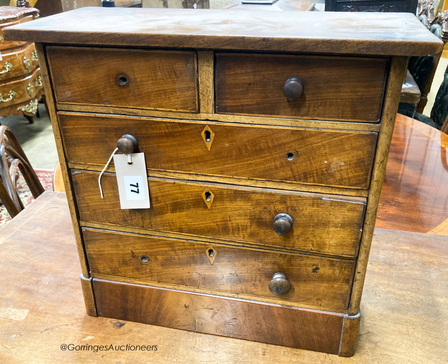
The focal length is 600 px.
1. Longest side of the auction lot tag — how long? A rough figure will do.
69 mm
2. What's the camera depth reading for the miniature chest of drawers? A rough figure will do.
733 mm
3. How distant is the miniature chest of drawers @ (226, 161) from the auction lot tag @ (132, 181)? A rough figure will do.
129 mm
